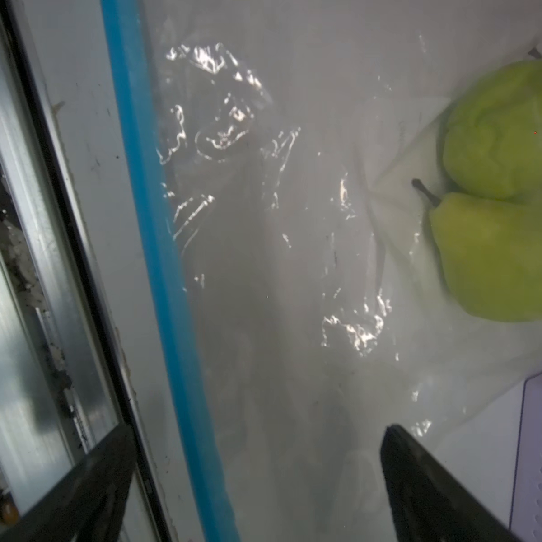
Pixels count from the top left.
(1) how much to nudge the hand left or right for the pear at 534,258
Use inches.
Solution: right 6.1in
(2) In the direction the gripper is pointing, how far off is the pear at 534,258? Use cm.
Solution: 9.1cm
